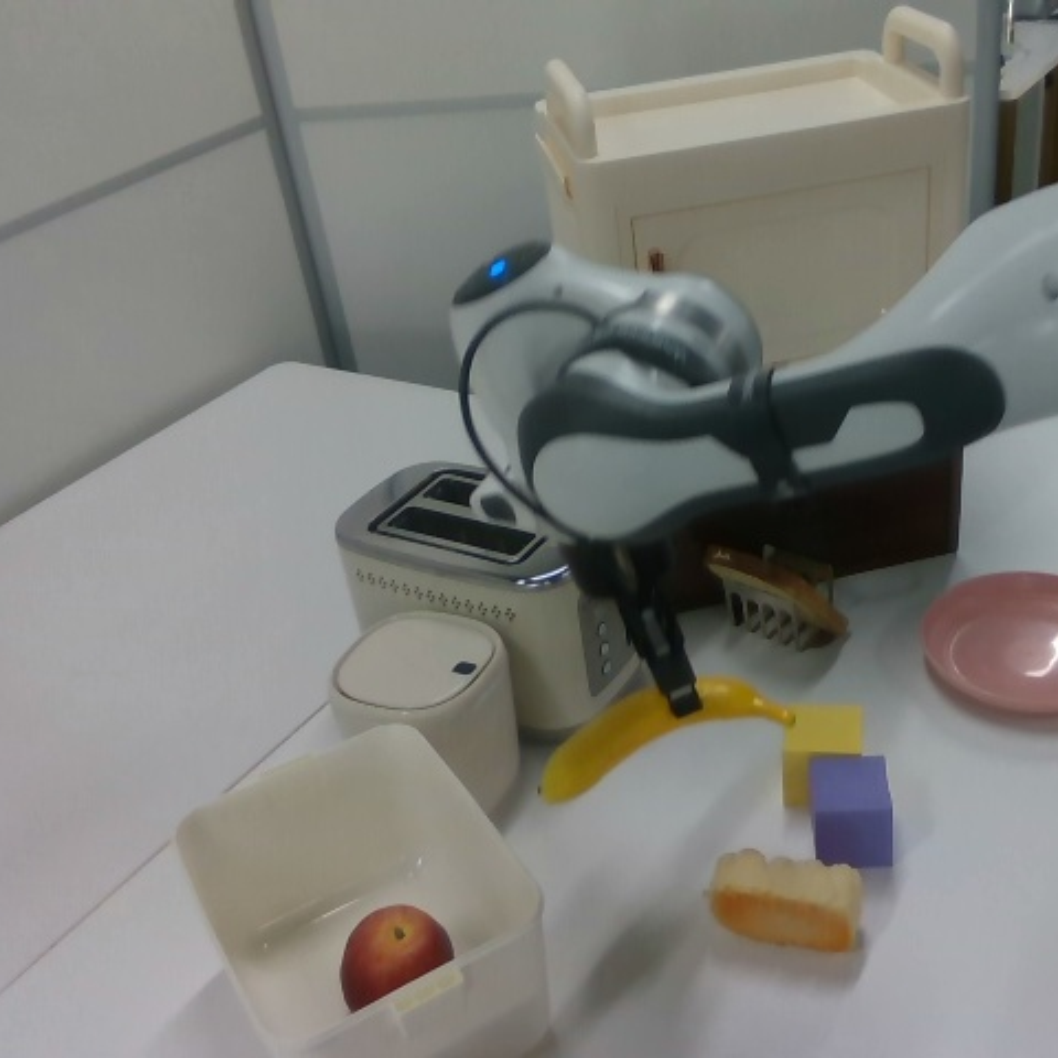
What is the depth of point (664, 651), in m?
0.880
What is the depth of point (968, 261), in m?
0.636
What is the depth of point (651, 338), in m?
0.728
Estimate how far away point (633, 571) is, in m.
0.874
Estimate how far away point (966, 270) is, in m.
0.633
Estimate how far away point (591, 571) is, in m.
0.875
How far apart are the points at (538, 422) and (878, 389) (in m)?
0.181
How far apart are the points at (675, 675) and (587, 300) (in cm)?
27.0
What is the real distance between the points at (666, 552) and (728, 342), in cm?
18.3
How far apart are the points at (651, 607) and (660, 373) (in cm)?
22.5
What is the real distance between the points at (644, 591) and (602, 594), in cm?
2.8
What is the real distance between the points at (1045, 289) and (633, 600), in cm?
36.9
